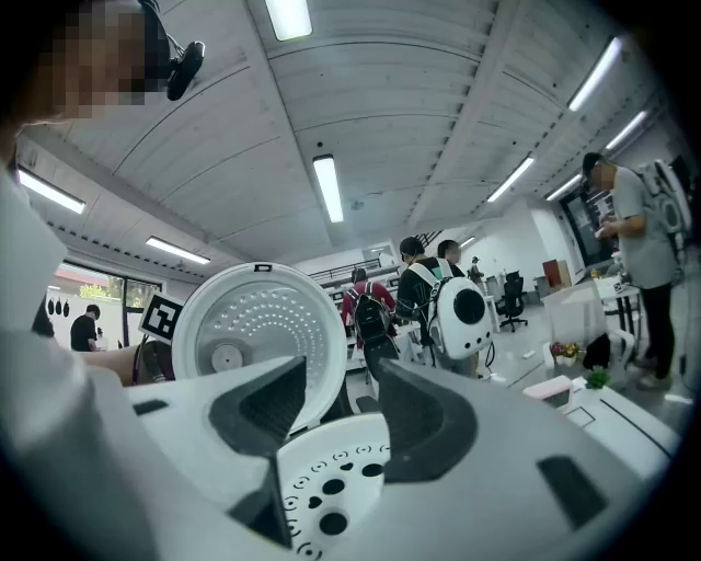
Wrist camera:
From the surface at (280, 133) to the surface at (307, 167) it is sixty-four centimetres.
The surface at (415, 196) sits two hundred sixty-six centimetres from the camera.
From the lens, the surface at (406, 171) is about two hundred four centimetres away.
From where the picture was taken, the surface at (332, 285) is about three hundred fifty-six centimetres away.
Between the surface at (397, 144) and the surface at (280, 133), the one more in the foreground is the surface at (280, 133).
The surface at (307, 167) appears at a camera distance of one hundred seventy centimetres.
